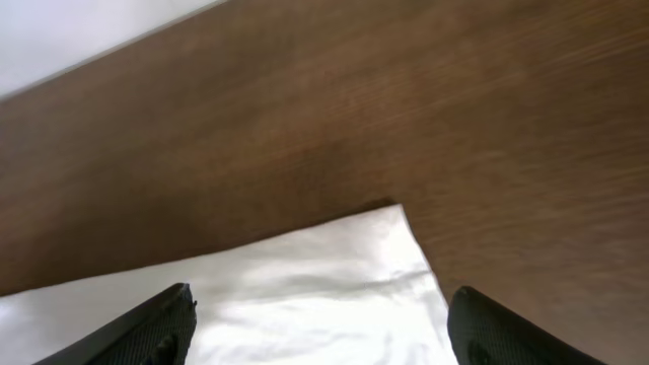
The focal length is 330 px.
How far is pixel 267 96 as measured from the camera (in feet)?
0.745

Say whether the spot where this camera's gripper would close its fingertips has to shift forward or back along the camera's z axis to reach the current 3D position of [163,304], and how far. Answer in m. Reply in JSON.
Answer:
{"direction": "back", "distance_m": 0.017}

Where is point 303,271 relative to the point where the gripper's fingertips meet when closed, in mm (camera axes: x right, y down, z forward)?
(-10, 17, 95)

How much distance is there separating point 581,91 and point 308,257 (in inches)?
6.78

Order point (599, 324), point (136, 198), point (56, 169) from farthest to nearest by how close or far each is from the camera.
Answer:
point (56, 169) → point (136, 198) → point (599, 324)

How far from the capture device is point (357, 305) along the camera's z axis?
17.7cm

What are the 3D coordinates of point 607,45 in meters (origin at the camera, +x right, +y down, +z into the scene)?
(0.153, -0.073, 0.174)

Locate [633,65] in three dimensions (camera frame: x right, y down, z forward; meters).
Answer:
(0.161, -0.060, 0.169)

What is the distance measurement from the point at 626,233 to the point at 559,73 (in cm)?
8.8

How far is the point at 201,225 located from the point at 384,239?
0.119 meters

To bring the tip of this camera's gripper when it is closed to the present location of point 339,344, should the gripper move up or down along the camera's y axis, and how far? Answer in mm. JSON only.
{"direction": "down", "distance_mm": 52}

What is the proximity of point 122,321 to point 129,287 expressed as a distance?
0.592 feet

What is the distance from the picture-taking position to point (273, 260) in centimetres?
19.6

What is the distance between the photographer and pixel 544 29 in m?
0.186

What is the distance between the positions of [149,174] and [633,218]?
0.937 feet

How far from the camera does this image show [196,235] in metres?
0.215

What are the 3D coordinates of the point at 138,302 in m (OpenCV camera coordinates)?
(-0.121, 0.080, 0.215)

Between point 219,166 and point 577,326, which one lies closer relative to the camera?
point 577,326

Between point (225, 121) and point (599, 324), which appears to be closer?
point (599, 324)

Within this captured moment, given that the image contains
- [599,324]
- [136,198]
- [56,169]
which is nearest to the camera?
[599,324]

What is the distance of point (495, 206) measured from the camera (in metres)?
0.170

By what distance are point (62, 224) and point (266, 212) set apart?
0.172 m

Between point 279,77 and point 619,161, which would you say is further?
point 279,77

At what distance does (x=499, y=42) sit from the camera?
19.1 centimetres

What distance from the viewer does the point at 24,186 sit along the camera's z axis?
0.274 m

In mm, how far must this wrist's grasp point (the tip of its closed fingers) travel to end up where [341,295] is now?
91

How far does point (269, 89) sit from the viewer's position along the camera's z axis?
22.8 cm
